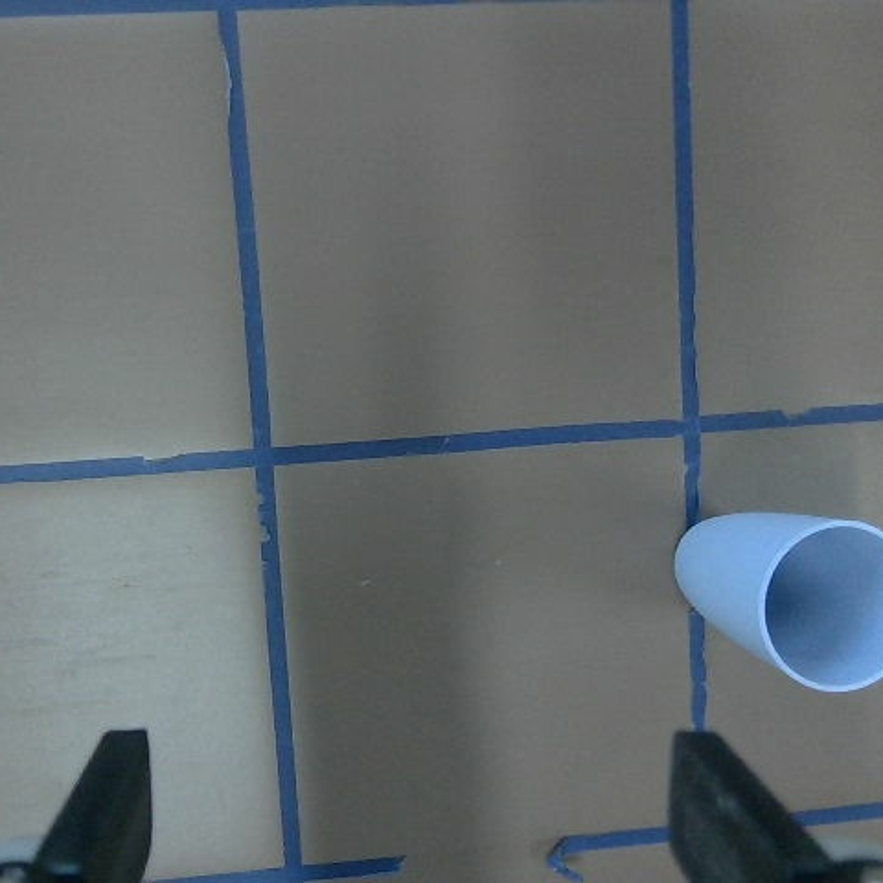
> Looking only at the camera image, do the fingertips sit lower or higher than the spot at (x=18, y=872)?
Higher.
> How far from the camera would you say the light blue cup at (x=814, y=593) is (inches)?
Approximately 17.8 inches.
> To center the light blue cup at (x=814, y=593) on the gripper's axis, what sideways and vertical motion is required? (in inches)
Right 9.4 inches, then down 2.1 inches.
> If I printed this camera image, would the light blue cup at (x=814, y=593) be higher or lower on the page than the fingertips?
Higher.
